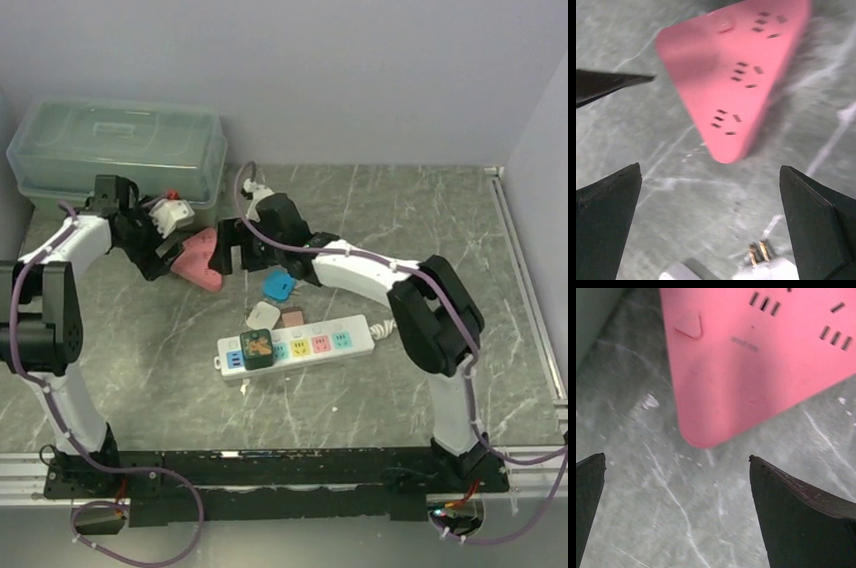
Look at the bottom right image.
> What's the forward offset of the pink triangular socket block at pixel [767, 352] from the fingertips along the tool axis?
1.5 in
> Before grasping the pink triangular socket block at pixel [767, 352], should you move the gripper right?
yes
